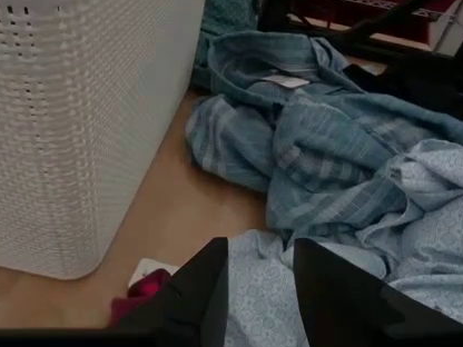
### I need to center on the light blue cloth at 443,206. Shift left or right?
right

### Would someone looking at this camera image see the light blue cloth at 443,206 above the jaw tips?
yes

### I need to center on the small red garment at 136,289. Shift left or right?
left

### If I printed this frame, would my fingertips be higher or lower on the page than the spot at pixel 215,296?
higher

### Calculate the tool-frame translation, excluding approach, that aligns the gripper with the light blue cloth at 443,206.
right by 13.0 centimeters, down by 3.3 centimeters

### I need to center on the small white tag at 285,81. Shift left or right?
right

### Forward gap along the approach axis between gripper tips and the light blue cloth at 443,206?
about 12.2 centimeters

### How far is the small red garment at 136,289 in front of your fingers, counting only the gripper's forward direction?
about 10.1 centimeters

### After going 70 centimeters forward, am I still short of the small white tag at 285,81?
no

